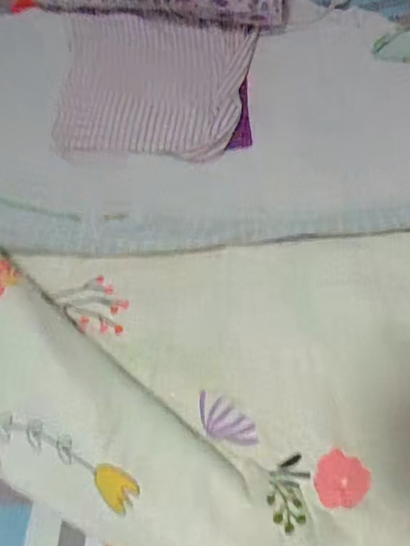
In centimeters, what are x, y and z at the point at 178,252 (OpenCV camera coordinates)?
(-3.3, -2.7, 70.0)

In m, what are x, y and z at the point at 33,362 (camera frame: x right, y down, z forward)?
(-0.181, 0.092, 0.592)

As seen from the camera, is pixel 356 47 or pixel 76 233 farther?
pixel 356 47

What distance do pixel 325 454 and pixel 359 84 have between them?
61.0 centimetres

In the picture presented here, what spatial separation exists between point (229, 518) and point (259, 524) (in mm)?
29

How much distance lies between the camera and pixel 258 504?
53.3cm

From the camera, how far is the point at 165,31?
0.907 meters

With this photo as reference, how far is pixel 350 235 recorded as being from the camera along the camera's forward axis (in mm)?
673

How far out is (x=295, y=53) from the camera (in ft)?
2.932

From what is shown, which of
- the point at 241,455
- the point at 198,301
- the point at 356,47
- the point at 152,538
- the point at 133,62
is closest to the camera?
the point at 152,538

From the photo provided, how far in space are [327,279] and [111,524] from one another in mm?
348

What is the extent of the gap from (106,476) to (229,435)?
0.132m

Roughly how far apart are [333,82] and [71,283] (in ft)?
1.809

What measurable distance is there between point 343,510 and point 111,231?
16.83 inches

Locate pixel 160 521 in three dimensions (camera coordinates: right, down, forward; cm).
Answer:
(-4.0, 22.5, 51.8)

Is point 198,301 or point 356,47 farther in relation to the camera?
point 356,47

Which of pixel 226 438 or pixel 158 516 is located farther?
pixel 226 438

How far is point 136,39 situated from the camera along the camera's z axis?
37.41 inches

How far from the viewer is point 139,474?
0.531 metres

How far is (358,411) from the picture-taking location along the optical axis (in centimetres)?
58.5

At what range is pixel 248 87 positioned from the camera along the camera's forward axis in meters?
0.857

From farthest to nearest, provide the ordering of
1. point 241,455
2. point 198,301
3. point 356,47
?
point 356,47, point 198,301, point 241,455

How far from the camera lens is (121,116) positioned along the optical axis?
797 millimetres
